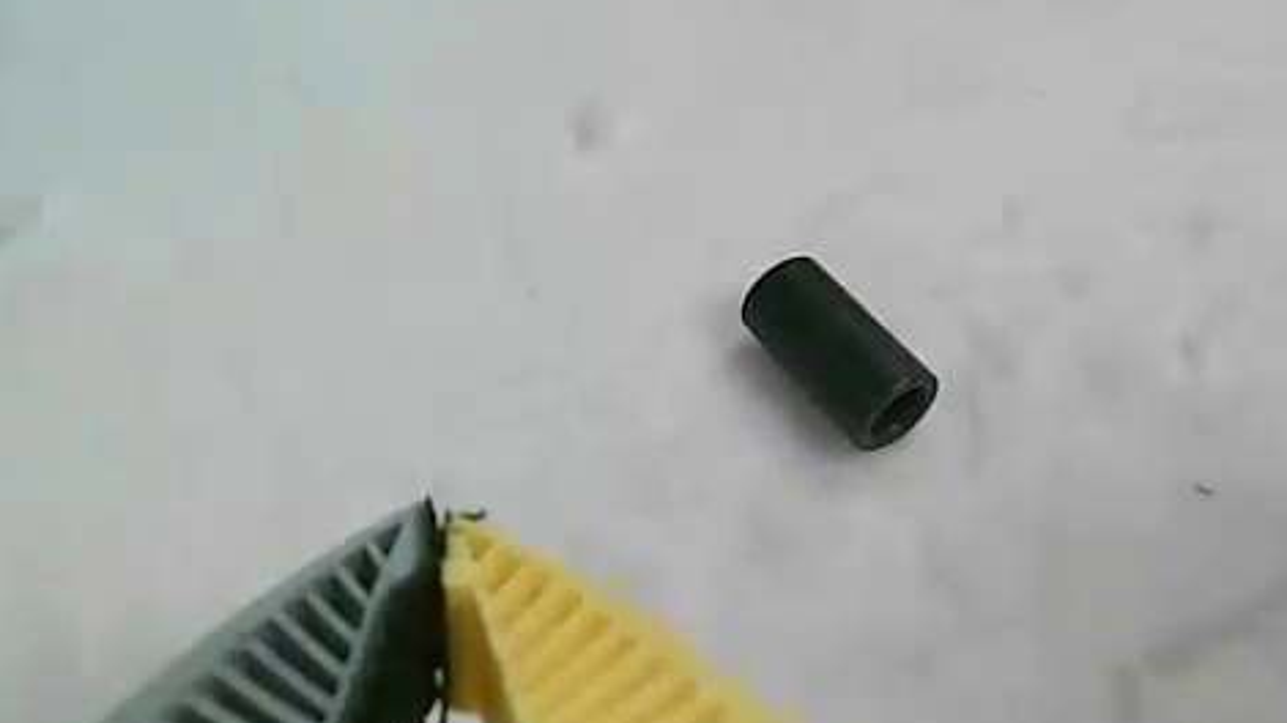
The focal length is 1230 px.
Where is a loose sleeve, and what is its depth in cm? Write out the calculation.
Pixel: (842, 351)
Edges: (759, 277), (910, 429)
Span in pixels = sqrt((910 - 759)**2 + (429 - 277)**2) = 214 px
True span ~ 3.7 cm
Depth = focal length * true span / span in pixels = 1230 * 3.7 / 214 = 21.3 cm
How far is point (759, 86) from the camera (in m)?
0.280
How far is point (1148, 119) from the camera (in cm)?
25.5
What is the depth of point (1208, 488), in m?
0.202
